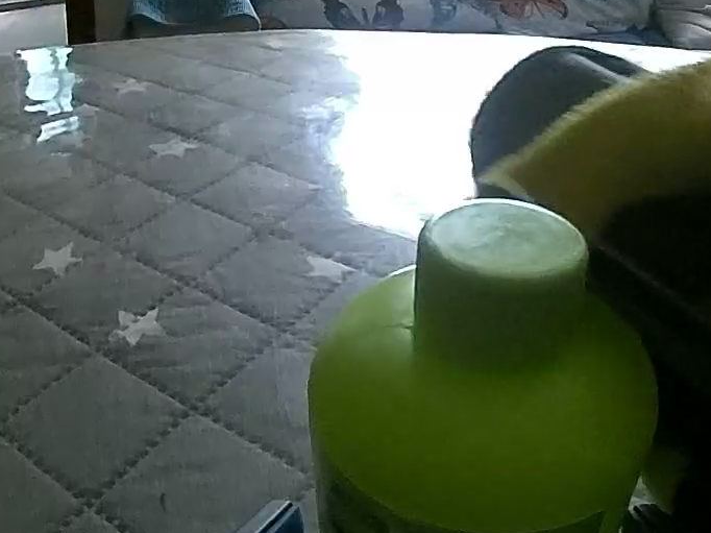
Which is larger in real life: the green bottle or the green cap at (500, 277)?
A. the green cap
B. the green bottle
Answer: B
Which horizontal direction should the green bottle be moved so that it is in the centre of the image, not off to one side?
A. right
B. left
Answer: B
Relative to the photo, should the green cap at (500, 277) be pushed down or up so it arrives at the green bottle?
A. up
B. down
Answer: B
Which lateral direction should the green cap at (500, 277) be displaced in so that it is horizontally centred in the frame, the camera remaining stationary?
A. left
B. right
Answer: A
